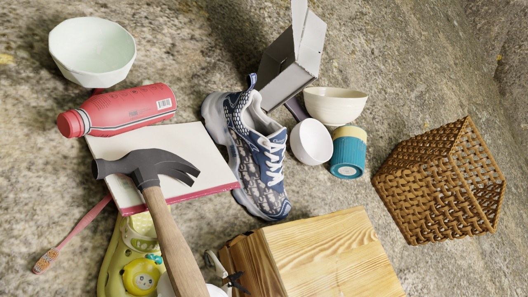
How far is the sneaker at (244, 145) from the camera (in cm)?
68.1
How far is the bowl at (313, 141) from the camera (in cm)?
84.1
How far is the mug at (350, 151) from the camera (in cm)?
91.4
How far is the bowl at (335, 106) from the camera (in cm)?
89.6
